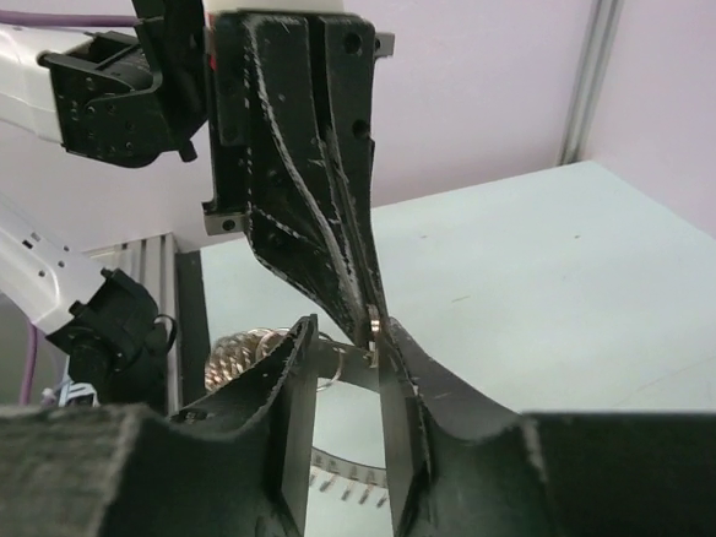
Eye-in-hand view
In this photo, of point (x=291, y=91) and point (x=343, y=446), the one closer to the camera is point (x=291, y=91).
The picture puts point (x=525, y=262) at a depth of 0.654 m.
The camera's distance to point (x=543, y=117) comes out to 0.836 m.
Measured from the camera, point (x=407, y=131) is 0.775 m away.
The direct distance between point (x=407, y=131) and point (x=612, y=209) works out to 0.338 m.
